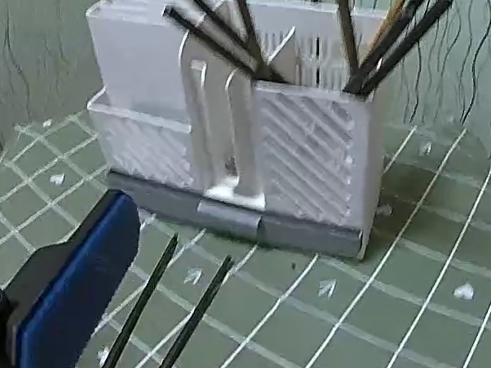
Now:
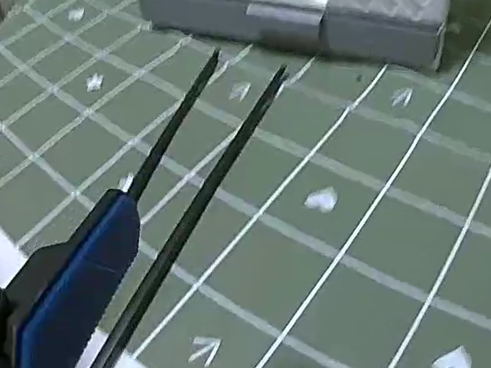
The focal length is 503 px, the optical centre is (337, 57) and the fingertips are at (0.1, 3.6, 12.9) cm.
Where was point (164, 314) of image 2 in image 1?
out of view
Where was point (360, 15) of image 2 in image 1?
[293, 218]
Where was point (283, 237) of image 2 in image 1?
out of view
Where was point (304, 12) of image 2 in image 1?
[245, 212]
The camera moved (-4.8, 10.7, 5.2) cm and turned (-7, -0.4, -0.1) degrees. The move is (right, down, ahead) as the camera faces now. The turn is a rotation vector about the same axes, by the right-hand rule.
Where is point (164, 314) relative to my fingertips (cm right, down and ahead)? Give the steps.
In image 1: out of view, so can't triangulate
Depth ≈ 20.1 cm
Right of the camera ≈ -8.0 cm
Down from the camera ≈ 11.9 cm
Offset = (right, down, depth) - fingertips = (-8.0, 11.9, 20.1) - (0.1, 3.6, 12.9) = (-8.1, 8.3, 7.2) cm
Between the fingers? no
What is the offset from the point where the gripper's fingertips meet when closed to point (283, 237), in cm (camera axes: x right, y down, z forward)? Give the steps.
In image 1: out of view, so can't triangulate
Depth ≈ 24.0 cm
Right of the camera ≈ -2.7 cm
Down from the camera ≈ 9.0 cm
Offset = (right, down, depth) - fingertips = (-2.7, 9.0, 24.0) - (0.1, 3.6, 12.9) = (-2.8, 5.4, 11.1) cm
Between the fingers? no
